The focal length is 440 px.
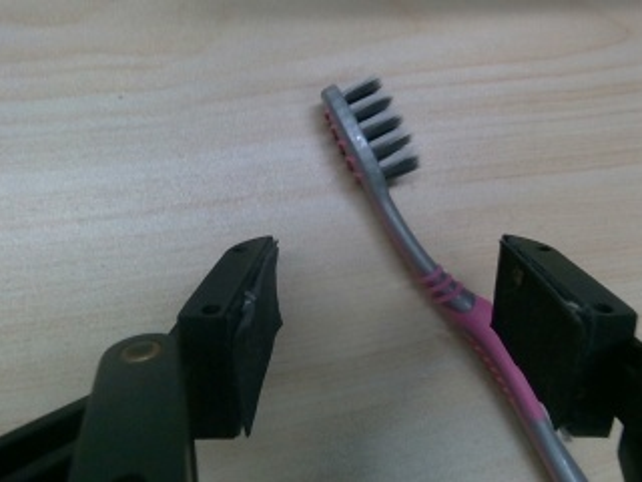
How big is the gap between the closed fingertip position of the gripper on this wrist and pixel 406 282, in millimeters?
16

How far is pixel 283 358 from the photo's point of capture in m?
0.117

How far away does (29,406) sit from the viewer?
0.105m

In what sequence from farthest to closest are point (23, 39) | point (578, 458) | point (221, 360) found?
point (578, 458) → point (23, 39) → point (221, 360)

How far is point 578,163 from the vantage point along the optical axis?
14.1cm

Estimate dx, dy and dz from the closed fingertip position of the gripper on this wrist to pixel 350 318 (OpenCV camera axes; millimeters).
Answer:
(-8, 14, 9)

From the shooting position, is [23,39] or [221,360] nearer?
[221,360]

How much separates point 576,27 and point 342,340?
13.3 centimetres

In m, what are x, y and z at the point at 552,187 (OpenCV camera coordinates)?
(0.076, -0.017, 0.138)

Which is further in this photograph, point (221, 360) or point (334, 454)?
point (334, 454)

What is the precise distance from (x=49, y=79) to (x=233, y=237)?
0.196 ft

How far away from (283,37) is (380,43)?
0.029m

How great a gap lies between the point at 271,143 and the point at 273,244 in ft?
0.094

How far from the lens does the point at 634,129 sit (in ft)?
0.482

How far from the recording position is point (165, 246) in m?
0.114

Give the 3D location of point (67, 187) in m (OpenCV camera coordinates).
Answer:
(-0.062, -0.013, 0.110)

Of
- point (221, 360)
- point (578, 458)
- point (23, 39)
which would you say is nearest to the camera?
point (221, 360)

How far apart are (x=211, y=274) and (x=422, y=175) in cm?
7.5

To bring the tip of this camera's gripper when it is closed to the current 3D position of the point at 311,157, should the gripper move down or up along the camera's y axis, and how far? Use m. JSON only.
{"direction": "up", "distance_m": 0.031}

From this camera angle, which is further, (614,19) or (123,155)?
(614,19)

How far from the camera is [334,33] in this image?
0.127 m

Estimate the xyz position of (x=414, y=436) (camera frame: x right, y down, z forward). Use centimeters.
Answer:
(2.7, 5.6, 12.2)

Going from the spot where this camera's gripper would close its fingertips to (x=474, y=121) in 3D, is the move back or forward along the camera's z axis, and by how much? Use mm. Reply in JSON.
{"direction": "forward", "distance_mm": 21}

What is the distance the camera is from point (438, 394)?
0.409 ft

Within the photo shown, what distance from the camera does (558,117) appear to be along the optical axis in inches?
5.53

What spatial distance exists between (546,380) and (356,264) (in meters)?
0.059

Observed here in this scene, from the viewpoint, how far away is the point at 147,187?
11.4cm
